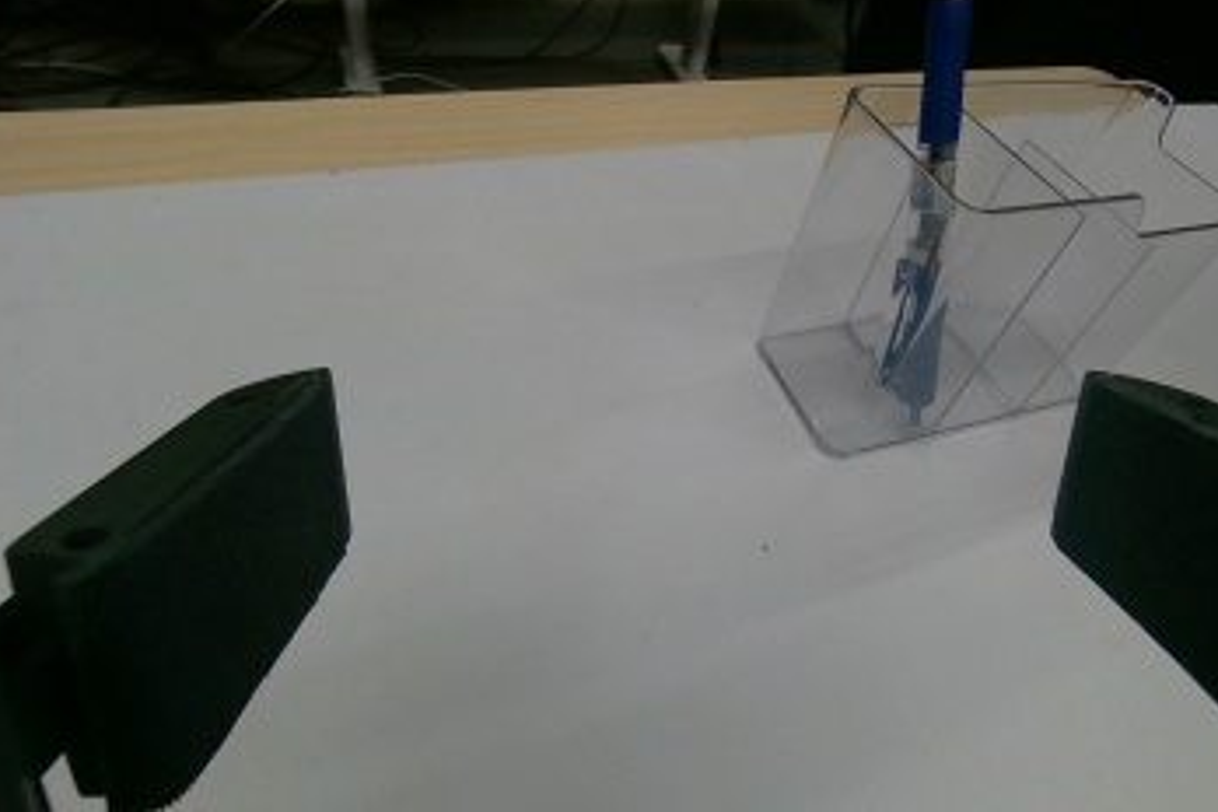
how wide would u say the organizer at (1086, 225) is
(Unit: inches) 5.7 inches
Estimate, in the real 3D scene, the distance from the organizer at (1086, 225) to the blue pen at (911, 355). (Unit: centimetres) 5.6 centimetres
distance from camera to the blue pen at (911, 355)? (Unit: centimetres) 21.8 centimetres
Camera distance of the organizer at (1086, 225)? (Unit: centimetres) 20.1 centimetres
